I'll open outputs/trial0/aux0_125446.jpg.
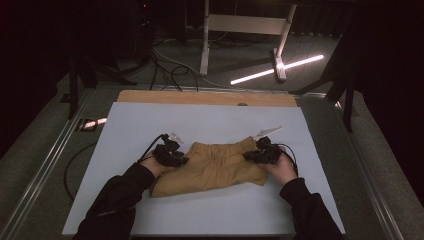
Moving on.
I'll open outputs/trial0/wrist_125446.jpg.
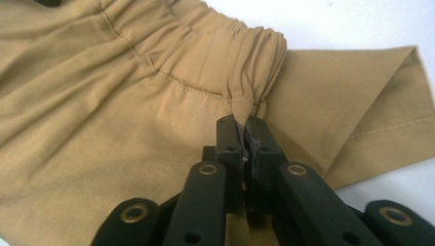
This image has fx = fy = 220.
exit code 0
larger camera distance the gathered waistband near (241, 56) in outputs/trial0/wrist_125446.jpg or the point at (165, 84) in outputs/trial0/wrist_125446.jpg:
the point at (165, 84) in outputs/trial0/wrist_125446.jpg
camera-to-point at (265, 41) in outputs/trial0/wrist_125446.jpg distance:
11.7 centimeters
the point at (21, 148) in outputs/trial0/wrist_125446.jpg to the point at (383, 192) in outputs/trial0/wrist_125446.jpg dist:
20.7 centimeters
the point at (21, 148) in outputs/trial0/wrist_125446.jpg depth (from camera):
14.8 centimeters
